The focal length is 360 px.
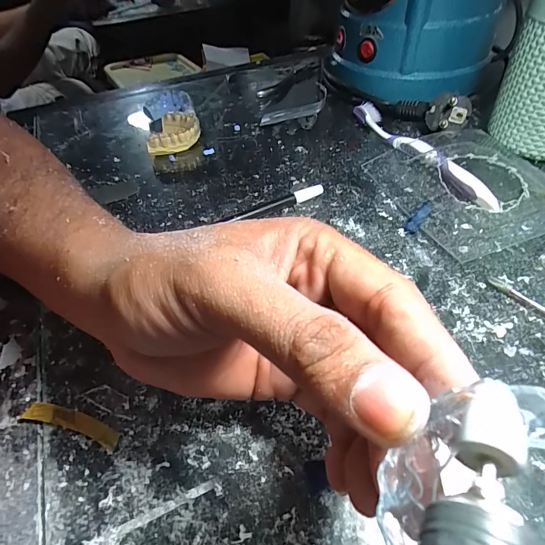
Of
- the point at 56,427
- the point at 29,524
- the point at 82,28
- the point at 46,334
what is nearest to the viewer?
the point at 29,524

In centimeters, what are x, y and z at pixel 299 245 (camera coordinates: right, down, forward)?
(1.0, -1.0, 12.9)

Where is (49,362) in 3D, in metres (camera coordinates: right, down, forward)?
(-0.123, 0.050, 0.199)

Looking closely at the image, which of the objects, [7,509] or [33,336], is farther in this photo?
[33,336]

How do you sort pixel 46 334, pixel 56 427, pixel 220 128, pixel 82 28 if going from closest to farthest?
pixel 56 427
pixel 46 334
pixel 220 128
pixel 82 28

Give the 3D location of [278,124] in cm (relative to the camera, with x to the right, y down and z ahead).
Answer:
(0.6, -15.2, 37.1)

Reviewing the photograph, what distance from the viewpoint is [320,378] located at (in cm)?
8.7

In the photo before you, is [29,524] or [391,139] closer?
[29,524]

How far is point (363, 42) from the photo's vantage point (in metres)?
0.364

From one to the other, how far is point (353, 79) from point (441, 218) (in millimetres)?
213

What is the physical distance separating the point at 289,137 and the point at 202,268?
28.7cm

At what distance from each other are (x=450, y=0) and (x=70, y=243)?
37.8cm

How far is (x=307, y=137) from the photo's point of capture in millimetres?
354

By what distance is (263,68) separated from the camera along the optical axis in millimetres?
470

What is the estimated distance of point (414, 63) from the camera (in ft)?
1.163

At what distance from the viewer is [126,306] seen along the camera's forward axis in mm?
116

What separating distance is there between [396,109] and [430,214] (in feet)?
0.509

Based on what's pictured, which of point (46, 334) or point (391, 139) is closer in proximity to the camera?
point (46, 334)

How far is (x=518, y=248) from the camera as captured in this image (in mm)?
237

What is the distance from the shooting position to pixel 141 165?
33.2 centimetres

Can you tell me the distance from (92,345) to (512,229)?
0.914 ft

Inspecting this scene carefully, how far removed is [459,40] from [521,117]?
0.110 metres

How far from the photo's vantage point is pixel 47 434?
6.83 inches
